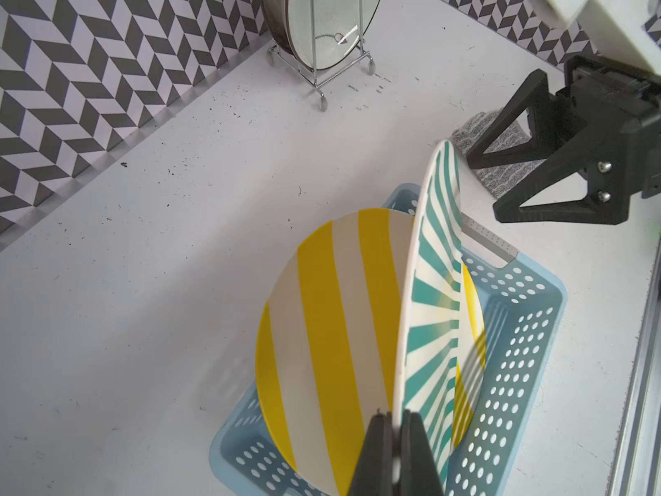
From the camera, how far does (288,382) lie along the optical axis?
202 mm

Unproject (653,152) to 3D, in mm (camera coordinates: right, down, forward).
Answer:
(183, -52, 133)

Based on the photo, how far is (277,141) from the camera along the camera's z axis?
0.43 metres

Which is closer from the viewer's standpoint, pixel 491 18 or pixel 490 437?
pixel 490 437

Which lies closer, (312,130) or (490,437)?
(490,437)

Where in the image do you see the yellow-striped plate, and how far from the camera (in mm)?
(333, 321), 203 mm

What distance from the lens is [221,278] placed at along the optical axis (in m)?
0.35

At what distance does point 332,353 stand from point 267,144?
322mm

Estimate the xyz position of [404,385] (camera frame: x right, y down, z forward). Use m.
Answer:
(0.023, 0.041, 0.083)

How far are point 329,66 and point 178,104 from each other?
226mm

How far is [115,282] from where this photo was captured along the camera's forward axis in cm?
35.8

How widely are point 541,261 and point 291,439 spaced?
0.37 metres

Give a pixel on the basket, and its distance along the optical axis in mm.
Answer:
(513, 344), 295 mm

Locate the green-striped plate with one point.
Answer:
[431, 301]

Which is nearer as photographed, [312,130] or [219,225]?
[219,225]

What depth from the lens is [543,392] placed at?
0.28 m

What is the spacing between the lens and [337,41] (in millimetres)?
407

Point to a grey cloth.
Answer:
[478, 127]

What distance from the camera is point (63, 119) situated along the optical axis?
0.38 metres

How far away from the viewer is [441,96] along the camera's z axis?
457 millimetres

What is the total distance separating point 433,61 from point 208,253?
0.47 meters

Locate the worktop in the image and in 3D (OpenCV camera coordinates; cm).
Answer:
(128, 301), at (-22.0, 5.8, 34.8)
